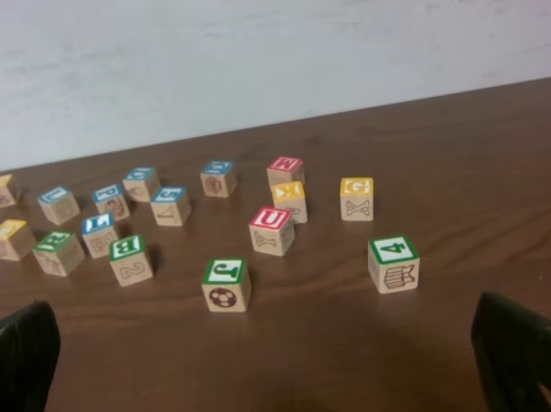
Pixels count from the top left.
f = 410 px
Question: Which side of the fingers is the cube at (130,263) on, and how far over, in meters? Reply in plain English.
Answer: The lateral move that lines the hand up with the cube at (130,263) is 0.111 m to the left.

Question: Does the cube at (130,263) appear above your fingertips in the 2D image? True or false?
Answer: True.

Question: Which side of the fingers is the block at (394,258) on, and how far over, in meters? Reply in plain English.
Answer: The lateral move that lines the hand up with the block at (394,258) is 0.100 m to the right.

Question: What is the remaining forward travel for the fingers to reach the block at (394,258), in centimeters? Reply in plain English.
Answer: Moving straight along its axis, the tool tip reaches the level of the block at (394,258) after 18.2 cm.

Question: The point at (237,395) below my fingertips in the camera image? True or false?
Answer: True.

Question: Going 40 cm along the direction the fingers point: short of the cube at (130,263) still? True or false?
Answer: false

